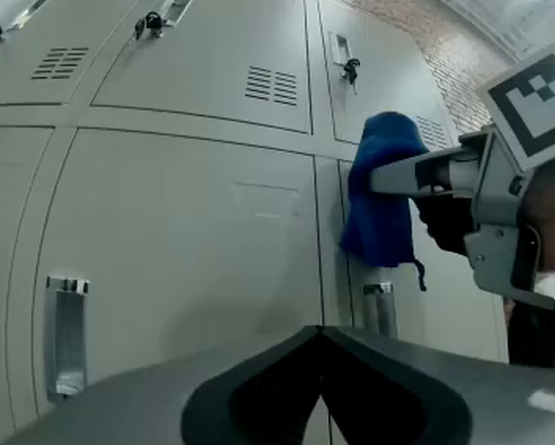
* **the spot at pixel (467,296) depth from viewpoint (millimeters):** 254
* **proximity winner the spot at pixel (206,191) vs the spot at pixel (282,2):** spot at pixel (206,191)
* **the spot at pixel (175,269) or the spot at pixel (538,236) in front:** spot at pixel (538,236)
